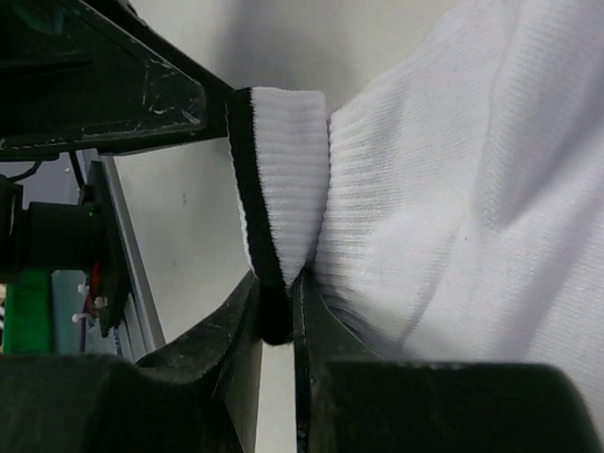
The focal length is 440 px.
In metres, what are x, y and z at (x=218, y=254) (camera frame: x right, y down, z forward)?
(-0.042, 0.014, 0.219)

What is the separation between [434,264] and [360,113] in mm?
49

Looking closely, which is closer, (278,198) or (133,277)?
(278,198)

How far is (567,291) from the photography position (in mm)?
86

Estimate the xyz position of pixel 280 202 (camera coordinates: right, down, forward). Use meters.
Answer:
(-0.006, -0.007, 0.129)

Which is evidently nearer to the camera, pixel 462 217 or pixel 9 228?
pixel 462 217

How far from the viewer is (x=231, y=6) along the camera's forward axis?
225 mm

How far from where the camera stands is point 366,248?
0.124 m

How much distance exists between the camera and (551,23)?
8.4cm

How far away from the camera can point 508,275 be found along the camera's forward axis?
9.3 cm

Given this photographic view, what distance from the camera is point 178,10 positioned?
0.293 metres

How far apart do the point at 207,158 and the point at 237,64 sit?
0.053 metres

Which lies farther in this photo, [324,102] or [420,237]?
[324,102]

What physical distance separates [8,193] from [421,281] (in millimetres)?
368

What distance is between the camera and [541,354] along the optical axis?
90mm

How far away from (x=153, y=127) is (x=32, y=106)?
1.52 inches

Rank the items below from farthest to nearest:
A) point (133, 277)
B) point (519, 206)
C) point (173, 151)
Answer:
1. point (133, 277)
2. point (173, 151)
3. point (519, 206)

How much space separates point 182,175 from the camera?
26.8 cm

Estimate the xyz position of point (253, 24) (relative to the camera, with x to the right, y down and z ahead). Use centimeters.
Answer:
(-2.3, -9.5, 20.4)

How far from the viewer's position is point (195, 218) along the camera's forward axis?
24.7cm

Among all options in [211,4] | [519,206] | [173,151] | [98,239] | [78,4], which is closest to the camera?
[519,206]

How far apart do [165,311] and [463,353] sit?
8.65 inches

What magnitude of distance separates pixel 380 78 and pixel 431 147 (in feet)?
0.092
